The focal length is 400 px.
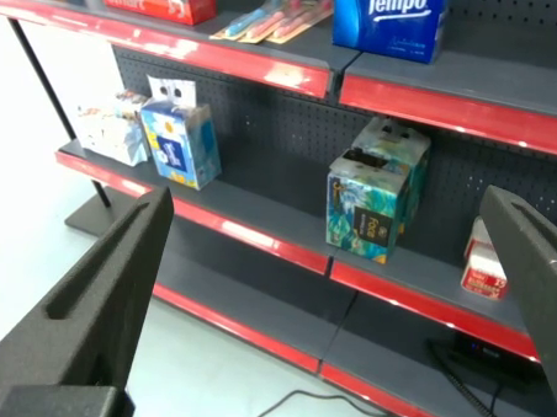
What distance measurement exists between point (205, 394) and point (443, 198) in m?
0.78

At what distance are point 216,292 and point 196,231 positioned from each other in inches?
10.21

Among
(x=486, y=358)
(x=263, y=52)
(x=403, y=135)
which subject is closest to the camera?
(x=263, y=52)

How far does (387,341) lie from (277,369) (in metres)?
0.31

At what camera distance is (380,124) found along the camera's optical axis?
0.82 metres

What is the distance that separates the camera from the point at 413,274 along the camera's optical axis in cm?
76.3

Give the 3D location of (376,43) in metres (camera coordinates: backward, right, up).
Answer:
(-0.580, 0.142, 0.239)

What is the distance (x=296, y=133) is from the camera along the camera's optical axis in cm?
99.4

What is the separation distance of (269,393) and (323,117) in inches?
28.27

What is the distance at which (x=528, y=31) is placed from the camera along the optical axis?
62.8cm

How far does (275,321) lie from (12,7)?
900mm

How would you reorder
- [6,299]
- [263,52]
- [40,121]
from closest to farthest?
[263,52], [6,299], [40,121]

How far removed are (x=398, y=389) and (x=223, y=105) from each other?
82.9 cm

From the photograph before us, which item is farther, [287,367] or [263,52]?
[287,367]

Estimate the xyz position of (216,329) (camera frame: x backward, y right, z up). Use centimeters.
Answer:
(-119.5, -18.1, -35.5)

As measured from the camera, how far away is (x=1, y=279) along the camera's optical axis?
1389mm

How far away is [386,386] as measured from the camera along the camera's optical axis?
3.095ft

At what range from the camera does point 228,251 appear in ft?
4.20

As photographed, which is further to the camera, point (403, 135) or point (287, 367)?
point (287, 367)

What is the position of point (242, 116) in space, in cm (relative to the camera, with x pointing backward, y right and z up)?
(-105.4, -9.2, 23.9)

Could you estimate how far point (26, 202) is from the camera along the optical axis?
169.6cm

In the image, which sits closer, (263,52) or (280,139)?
(263,52)

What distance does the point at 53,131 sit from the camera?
2.13 meters
